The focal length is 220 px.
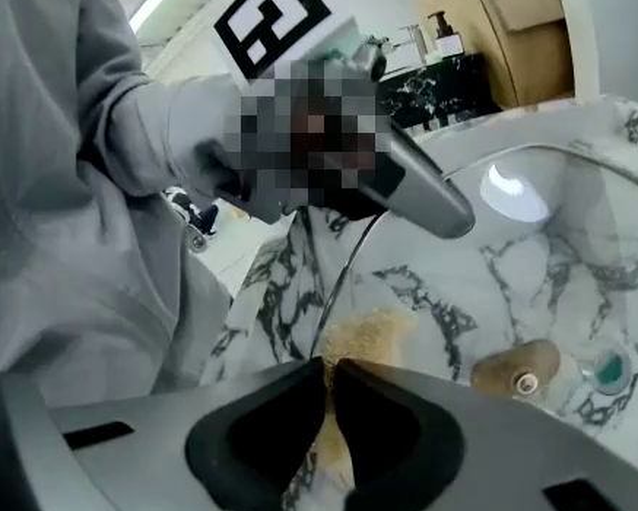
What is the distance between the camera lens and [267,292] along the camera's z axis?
0.140 metres

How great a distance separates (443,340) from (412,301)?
6.4cm

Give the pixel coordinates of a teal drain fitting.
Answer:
[610, 370]

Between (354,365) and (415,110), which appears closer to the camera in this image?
(354,365)

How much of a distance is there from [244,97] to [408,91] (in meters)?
0.608

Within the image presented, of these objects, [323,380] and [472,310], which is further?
[472,310]

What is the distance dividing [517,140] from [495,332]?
0.204 meters

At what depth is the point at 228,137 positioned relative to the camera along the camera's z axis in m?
0.112

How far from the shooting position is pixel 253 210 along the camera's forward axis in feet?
0.510

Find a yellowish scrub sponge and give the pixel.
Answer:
(370, 337)

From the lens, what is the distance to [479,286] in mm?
228

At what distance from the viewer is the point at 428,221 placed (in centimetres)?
11.6

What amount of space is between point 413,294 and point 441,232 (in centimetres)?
16.7

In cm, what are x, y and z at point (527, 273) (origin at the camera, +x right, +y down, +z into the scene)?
(25.4, 2.3, 20.4)

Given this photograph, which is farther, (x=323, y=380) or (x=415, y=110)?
(x=415, y=110)

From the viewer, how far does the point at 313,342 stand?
0.578ft

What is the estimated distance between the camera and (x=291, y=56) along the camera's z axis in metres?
0.075

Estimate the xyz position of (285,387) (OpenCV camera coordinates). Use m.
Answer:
(-0.013, 0.051, 0.078)

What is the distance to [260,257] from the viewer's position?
0.169 metres
